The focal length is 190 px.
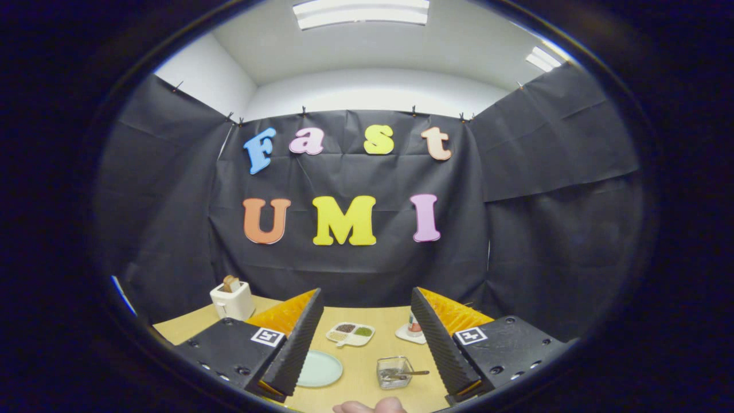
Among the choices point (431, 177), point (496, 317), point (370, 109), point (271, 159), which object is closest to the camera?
point (496, 317)

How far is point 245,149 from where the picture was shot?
3.391 feet

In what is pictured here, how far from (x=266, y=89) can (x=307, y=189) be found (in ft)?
6.691

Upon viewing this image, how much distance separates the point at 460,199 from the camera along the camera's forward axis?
3.880 feet

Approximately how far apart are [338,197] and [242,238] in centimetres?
66.9

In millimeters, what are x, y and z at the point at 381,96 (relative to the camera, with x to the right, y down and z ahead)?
(93, -1322, 1532)

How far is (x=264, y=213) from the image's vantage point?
0.965 meters

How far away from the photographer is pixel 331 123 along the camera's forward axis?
1.255 meters

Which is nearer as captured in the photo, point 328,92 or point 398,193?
point 398,193

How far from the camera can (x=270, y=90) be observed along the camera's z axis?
1.586m

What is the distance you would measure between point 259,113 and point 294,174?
3.925 feet

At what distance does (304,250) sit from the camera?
3.153 feet

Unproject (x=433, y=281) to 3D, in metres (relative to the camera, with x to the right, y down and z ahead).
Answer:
(0.367, 0.500, 0.996)

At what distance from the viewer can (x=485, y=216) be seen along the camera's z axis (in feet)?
3.781

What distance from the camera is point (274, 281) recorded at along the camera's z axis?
0.872m

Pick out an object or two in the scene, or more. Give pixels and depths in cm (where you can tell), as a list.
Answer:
- grey handle (406, 374)
- tan table (367, 321): 65.9 cm
- plate (318, 367)

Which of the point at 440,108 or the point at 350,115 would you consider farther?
the point at 440,108

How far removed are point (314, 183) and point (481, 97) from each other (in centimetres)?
236.9
